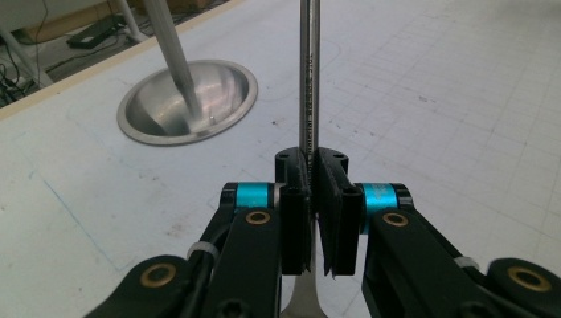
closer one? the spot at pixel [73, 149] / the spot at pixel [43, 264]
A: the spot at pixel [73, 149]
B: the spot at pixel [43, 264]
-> B
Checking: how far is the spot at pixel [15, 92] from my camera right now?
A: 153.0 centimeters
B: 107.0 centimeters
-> A
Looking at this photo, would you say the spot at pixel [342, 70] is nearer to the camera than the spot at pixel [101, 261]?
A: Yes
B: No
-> B
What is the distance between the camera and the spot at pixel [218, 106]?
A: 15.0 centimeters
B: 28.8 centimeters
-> B
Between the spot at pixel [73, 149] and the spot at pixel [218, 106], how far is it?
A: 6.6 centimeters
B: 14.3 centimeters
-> B
